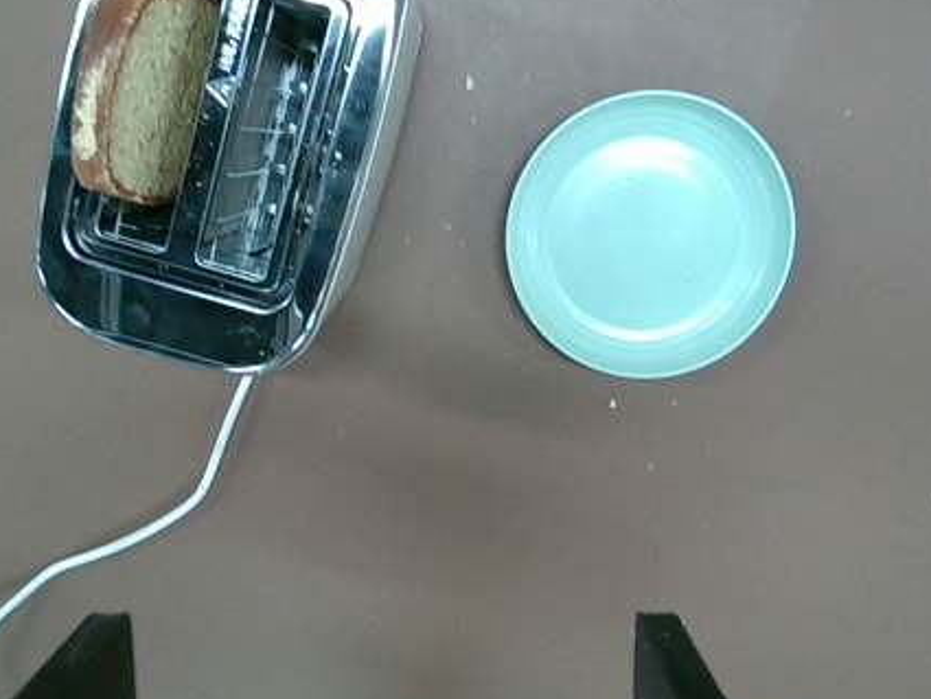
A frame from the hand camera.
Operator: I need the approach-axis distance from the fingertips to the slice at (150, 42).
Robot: 23.1 cm in the pointing direction.
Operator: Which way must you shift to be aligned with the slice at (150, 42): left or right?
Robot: Left, no doubt.
